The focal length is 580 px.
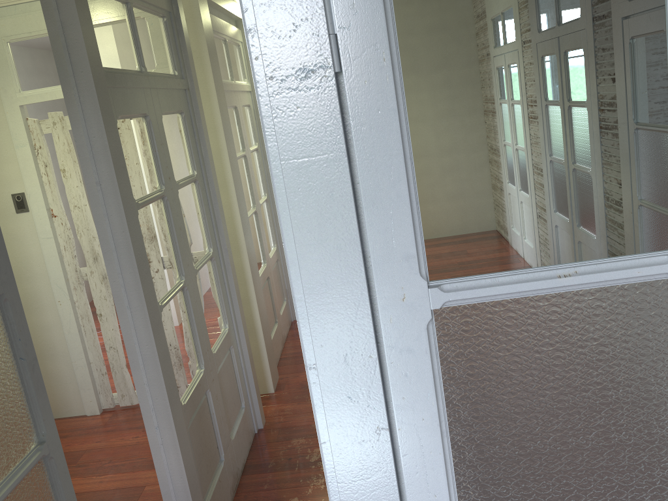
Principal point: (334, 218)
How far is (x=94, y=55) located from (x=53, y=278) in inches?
93.2

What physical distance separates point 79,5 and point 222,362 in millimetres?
1937

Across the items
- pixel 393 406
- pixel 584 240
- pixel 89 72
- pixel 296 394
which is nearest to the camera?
pixel 584 240

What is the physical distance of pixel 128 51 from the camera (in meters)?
5.38

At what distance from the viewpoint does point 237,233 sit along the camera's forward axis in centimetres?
379

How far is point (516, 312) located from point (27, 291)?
391cm

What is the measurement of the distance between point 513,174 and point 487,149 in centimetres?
5

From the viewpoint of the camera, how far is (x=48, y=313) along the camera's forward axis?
13.1ft

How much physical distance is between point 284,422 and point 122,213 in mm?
2049

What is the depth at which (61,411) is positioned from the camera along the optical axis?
414 cm

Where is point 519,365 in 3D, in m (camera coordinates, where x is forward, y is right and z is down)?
(0.88, 0.28, 0.23)

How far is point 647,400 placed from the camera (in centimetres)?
88

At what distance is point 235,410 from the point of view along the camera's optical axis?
325cm

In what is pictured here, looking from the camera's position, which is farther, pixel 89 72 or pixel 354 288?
pixel 89 72

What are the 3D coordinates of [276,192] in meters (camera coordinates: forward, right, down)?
(0.83, -0.08, -0.04)

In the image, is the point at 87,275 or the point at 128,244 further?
the point at 87,275

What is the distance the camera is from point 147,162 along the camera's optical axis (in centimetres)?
375

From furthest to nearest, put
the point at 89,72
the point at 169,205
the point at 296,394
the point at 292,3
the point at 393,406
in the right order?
the point at 296,394
the point at 169,205
the point at 89,72
the point at 393,406
the point at 292,3

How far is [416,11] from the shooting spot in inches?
30.8

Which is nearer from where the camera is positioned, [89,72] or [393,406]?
[393,406]

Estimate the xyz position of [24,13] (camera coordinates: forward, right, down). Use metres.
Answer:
(3.56, -1.91, -1.26)

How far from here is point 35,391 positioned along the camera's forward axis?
1.45 m

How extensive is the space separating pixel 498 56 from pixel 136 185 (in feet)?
11.0
